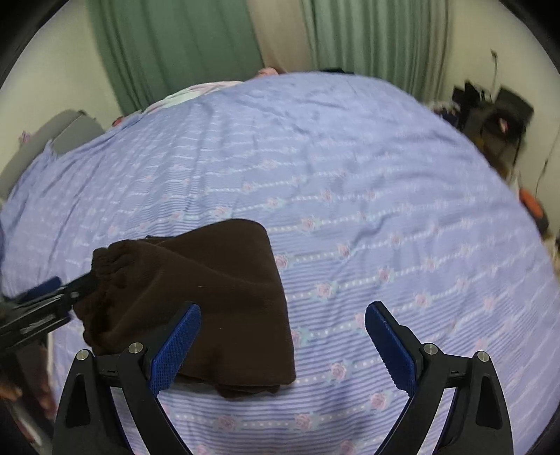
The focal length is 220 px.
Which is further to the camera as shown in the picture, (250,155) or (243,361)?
(250,155)

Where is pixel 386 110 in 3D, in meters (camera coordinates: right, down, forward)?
(0.361, -0.461, 0.593)

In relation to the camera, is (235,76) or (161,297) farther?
(235,76)

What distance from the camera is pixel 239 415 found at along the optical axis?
18.5cm

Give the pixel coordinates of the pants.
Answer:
[210,287]

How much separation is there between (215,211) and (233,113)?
0.458 m

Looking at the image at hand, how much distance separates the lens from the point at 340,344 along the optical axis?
226 millimetres

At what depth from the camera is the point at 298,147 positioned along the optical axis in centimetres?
44.7

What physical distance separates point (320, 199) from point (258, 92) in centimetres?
71.5

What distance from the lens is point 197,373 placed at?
0.537 ft

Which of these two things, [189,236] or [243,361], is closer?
[243,361]

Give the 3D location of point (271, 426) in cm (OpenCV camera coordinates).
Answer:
(-1.3, 20.7, 17.5)

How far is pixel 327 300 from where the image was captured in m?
0.259

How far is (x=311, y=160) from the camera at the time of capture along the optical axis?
0.413m

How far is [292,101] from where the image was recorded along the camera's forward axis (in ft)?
2.111

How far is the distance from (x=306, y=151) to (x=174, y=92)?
74.04 inches

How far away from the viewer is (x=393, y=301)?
0.815 feet

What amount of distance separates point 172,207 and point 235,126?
0.325m
